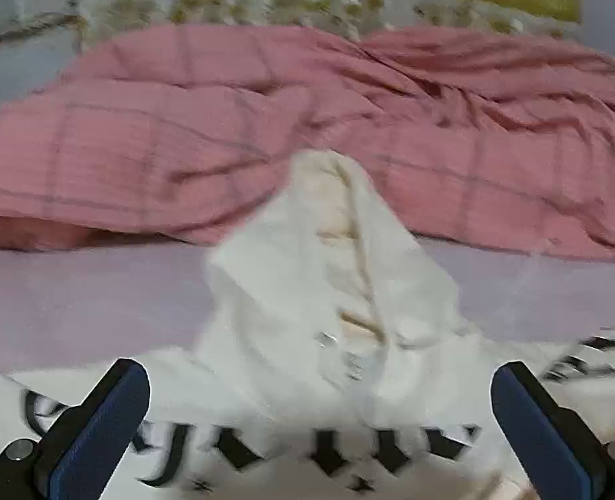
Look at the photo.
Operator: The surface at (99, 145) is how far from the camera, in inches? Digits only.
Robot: 15.6
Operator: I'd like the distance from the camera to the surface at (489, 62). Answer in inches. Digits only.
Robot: 22.8
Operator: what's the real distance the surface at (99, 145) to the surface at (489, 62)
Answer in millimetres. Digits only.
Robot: 596
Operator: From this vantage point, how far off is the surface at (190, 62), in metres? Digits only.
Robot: 0.533
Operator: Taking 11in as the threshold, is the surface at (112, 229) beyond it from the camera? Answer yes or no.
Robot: yes
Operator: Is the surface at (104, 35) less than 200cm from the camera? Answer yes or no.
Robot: yes
